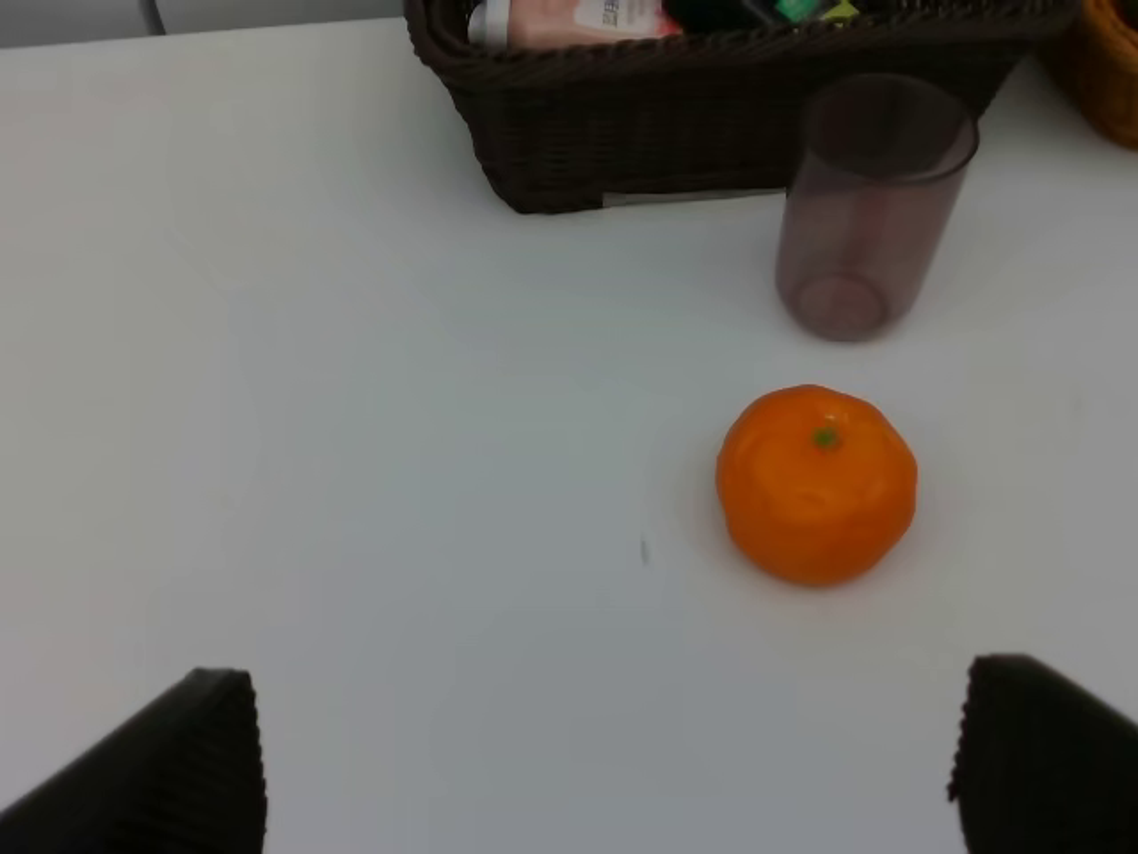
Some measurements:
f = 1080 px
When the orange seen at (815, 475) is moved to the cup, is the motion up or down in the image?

up

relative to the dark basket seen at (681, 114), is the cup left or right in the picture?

right

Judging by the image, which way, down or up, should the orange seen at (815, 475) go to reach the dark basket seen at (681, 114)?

up

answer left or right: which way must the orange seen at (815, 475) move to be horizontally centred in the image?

left

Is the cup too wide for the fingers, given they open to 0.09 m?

no

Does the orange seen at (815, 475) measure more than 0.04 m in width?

yes

